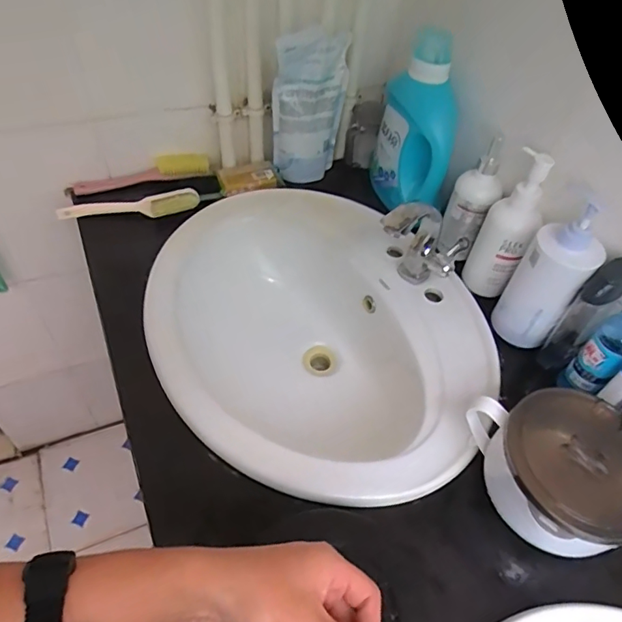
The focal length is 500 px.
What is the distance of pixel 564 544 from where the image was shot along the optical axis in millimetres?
498

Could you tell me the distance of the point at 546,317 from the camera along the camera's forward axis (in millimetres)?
637

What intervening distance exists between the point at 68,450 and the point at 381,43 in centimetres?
124.4

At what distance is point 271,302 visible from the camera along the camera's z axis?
78.6 centimetres

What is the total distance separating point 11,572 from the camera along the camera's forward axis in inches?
11.79

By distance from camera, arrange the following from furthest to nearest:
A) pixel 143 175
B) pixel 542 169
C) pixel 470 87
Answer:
pixel 143 175, pixel 470 87, pixel 542 169

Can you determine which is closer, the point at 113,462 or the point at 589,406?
the point at 589,406

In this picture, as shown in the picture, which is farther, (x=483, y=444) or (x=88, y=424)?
(x=88, y=424)

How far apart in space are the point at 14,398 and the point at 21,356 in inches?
11.40

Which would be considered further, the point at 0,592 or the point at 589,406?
the point at 589,406

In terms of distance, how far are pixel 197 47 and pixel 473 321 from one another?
0.572 metres

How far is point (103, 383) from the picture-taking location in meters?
1.293

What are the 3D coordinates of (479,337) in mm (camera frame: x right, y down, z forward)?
(228, 36, 672)

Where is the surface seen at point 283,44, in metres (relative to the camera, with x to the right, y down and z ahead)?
(-0.038, -0.369, 0.688)

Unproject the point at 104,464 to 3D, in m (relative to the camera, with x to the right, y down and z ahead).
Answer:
(-0.557, 0.415, 1.340)

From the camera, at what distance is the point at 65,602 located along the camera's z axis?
11.45 inches

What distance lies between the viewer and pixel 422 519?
1.810 ft

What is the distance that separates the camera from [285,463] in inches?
21.89

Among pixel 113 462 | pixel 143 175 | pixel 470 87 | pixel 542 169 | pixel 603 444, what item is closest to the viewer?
pixel 603 444

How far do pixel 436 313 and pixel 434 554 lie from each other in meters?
0.322

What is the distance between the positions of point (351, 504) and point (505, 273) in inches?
15.16

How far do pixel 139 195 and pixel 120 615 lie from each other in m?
0.674

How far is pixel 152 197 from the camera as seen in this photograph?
0.793 metres
